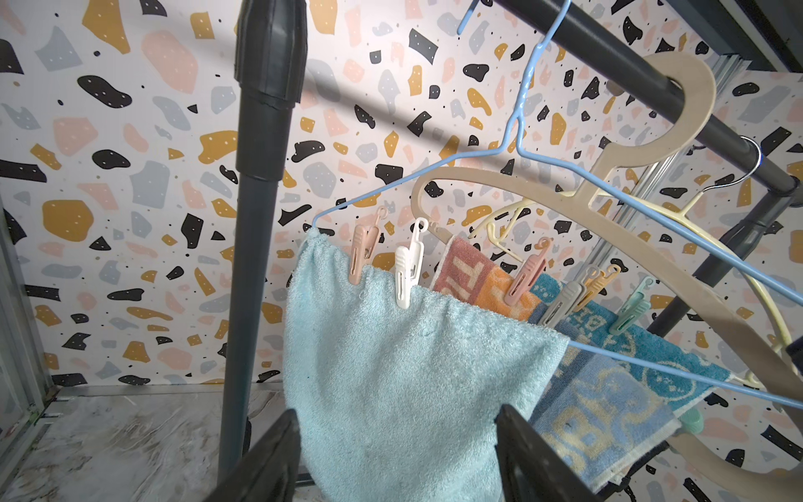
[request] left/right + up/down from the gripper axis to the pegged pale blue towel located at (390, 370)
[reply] 0.006 m to the left / 0.119 m down
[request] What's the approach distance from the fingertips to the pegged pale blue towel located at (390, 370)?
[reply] around 0.133 m
